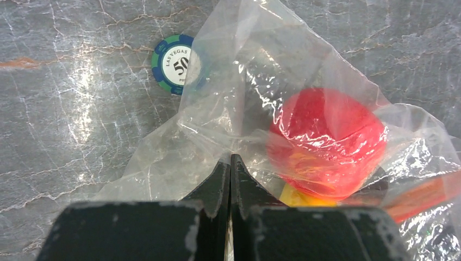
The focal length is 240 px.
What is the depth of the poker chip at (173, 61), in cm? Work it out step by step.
Real size ≈ 3.8 cm
Opposite edges: (160, 85), (189, 36)
Apparent size = sqrt((189 - 160)^2 + (85 - 36)^2) = 57 px
Distance = focal length * real size / apparent size = 240 * 3.8 / 57 = 16.0 cm
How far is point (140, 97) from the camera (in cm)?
15.8
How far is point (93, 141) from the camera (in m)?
0.156
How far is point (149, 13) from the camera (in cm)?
14.7
